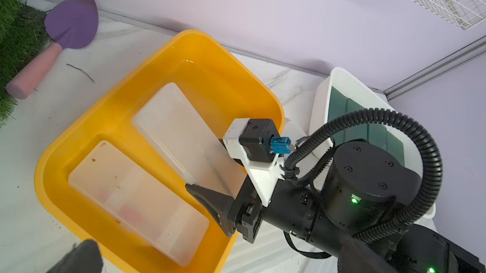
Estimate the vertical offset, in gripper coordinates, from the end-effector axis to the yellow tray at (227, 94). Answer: 104 mm down
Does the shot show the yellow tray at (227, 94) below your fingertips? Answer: no
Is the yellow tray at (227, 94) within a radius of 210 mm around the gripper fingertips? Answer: no
